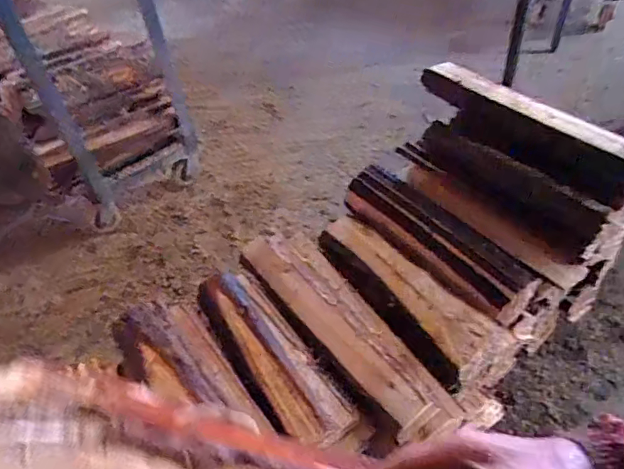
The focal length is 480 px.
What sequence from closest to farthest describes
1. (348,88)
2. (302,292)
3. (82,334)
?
(302,292) → (82,334) → (348,88)

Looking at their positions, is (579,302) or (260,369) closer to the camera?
(260,369)

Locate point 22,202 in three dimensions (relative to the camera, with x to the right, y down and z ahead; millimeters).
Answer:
(-1122, -123, 1859)

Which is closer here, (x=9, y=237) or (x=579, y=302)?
(x=579, y=302)

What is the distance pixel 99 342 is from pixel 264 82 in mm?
1287

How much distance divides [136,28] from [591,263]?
2417mm

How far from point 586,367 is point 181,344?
42.29 inches

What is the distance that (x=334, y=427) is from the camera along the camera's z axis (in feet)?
2.826

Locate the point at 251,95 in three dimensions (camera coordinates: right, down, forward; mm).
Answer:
(-277, -633, 2197)

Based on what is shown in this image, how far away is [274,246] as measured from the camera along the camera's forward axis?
3.929 ft

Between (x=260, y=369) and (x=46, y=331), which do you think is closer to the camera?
(x=260, y=369)

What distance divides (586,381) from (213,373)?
1007 mm

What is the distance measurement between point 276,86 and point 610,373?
1.608m

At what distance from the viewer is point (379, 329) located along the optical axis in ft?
3.324

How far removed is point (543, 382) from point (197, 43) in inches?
69.41

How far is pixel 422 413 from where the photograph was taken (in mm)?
856

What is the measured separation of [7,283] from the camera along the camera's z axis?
1.639 m

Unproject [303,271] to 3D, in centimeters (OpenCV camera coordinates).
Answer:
(-2.0, 8.6, 112.9)

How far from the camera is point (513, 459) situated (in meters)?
0.306

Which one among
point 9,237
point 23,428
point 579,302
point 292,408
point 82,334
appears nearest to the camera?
point 23,428

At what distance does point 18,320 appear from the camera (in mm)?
1594

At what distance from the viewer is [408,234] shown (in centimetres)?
113.0

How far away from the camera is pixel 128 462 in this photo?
30.3 centimetres
